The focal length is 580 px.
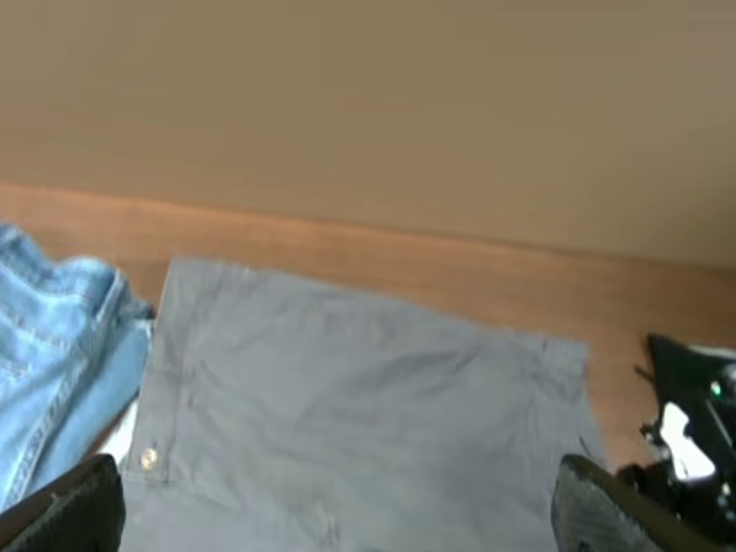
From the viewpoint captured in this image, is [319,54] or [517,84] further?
[517,84]

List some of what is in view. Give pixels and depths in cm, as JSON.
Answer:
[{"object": "shorts", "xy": [360, 422], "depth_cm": 59.6}]

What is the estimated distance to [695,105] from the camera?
652 mm

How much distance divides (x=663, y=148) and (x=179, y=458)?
64.3cm

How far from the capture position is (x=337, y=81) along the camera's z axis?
0.58 m

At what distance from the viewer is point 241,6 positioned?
0.51 metres

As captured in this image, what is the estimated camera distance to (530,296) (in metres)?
0.79

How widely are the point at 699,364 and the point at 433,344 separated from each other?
38.5 centimetres

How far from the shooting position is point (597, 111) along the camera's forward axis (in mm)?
647

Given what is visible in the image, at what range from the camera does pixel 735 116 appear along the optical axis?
2.198 feet

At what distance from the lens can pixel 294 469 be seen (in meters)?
0.55

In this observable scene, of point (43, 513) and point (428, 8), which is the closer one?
point (43, 513)

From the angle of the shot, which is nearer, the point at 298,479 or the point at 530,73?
the point at 298,479

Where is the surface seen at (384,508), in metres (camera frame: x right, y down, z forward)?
(0.015, 0.223, 0.552)

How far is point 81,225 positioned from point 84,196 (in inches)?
1.79

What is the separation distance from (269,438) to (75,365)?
7.47 inches

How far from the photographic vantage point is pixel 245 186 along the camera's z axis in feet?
2.29

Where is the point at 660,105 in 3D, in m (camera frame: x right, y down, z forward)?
(0.321, -0.187, 0.648)
